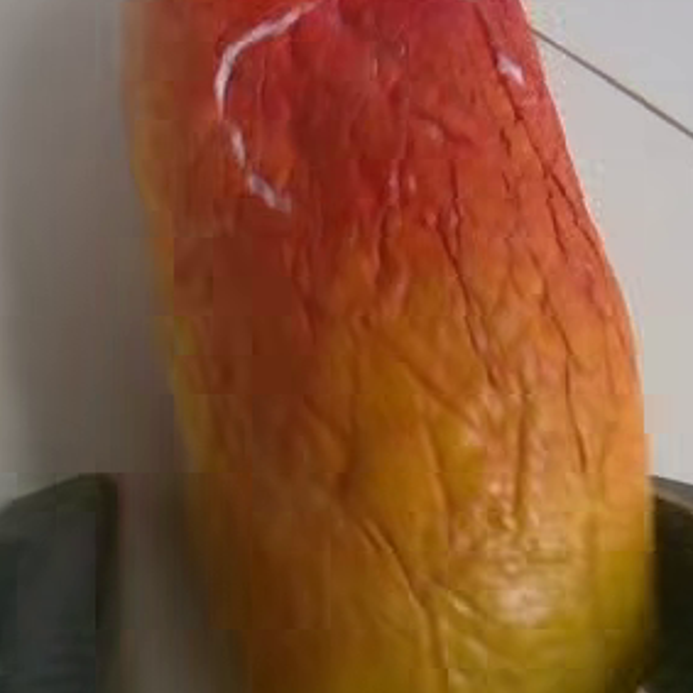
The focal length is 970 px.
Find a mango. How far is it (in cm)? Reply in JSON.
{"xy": [385, 370], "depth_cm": 7.1}
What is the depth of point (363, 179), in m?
0.074
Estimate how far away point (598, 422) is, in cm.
7.4
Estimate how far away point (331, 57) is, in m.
0.077
